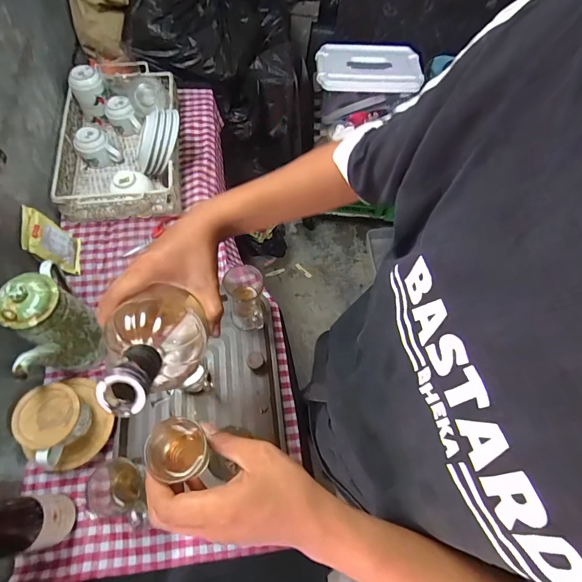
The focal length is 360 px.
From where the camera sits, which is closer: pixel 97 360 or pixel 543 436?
pixel 543 436

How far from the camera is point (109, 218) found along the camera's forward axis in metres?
0.816

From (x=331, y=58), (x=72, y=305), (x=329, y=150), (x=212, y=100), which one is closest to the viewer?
(x=329, y=150)

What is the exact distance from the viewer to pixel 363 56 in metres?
1.387

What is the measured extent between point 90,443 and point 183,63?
37.98 inches

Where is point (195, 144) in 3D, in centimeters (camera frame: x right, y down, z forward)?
(-24.7, -37.3, 94.8)

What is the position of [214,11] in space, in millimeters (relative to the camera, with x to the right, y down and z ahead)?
(-218, -792, 1070)

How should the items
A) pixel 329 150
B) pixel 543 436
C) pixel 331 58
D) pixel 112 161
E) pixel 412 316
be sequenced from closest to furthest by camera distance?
pixel 543 436, pixel 412 316, pixel 329 150, pixel 112 161, pixel 331 58

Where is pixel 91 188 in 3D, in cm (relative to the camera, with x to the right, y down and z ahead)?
(-47.0, -24.0, 85.9)

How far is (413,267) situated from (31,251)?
0.702 m

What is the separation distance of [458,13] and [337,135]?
26.71 inches

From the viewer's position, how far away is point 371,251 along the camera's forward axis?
66.10 inches

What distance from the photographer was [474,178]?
0.257 metres

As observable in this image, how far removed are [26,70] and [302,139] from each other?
2.851 ft

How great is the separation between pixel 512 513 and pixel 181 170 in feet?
2.942

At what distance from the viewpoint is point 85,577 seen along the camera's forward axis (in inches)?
21.18

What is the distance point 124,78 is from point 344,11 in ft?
3.070

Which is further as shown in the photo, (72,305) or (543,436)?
(72,305)

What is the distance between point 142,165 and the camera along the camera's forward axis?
0.843 metres

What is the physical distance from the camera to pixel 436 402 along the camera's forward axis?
268 mm

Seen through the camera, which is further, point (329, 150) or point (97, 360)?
point (97, 360)

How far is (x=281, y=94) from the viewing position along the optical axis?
44.70 inches

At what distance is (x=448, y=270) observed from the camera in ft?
0.852
